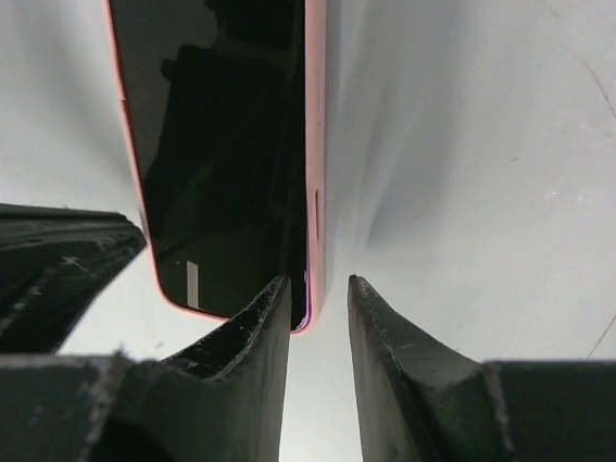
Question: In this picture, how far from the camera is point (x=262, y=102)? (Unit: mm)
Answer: about 143 mm

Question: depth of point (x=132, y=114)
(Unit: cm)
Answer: about 16.0 cm

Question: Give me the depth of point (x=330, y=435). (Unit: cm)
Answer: about 21.1 cm

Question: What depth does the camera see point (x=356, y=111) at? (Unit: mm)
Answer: about 145 mm

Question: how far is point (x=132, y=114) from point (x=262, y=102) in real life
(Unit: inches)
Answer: about 2.1 in

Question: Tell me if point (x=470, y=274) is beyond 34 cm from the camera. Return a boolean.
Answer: false

